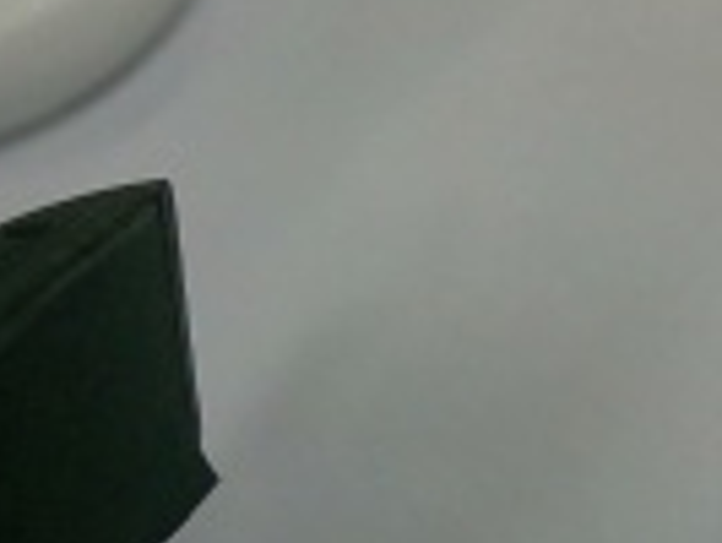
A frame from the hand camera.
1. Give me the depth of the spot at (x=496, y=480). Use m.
0.201
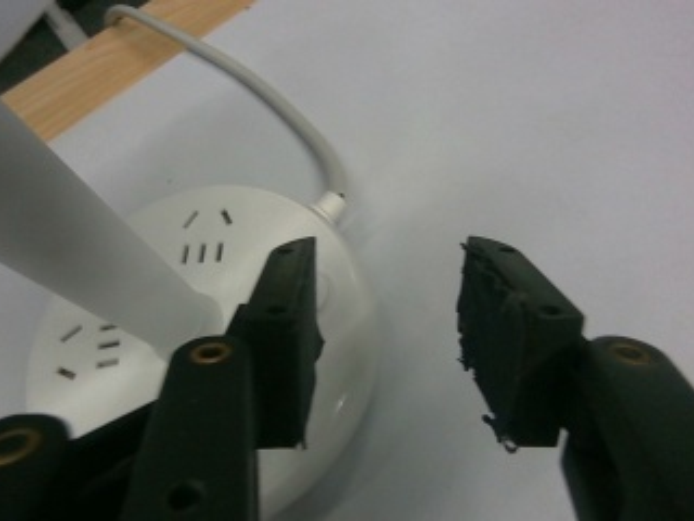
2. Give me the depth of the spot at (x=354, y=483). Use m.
0.149
